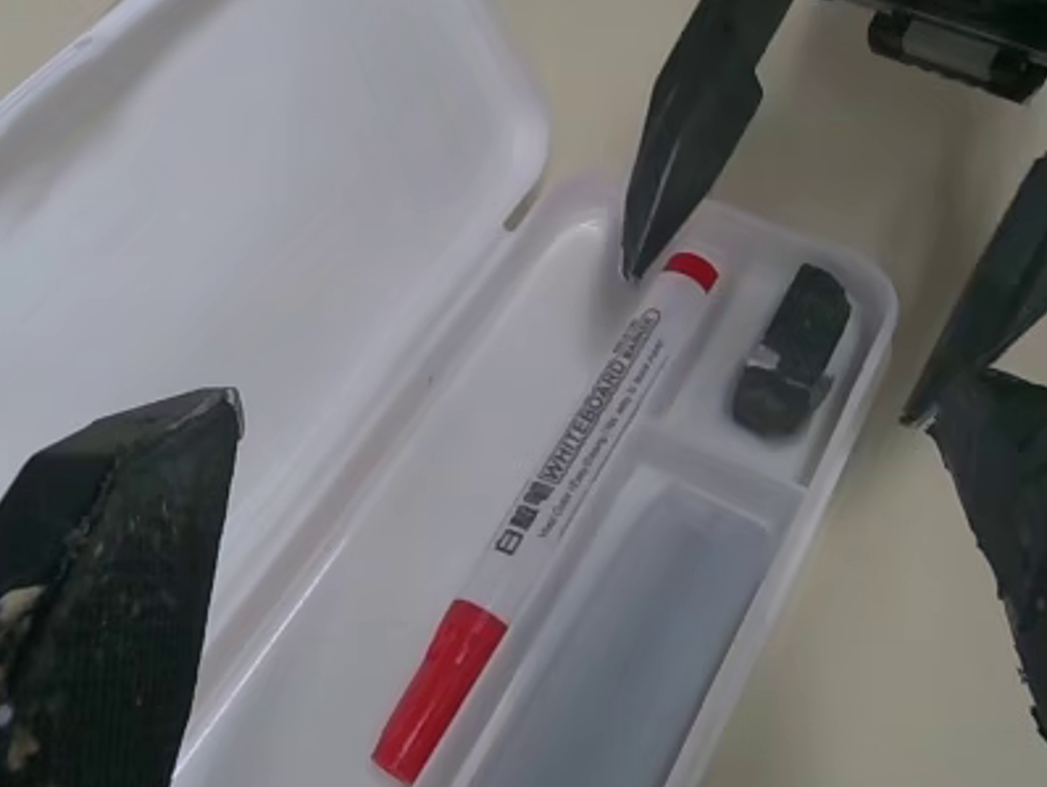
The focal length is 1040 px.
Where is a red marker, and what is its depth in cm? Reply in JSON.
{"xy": [666, 319], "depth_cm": 24.6}
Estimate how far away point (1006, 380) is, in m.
0.096
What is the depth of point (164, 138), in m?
0.196
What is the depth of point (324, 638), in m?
0.219
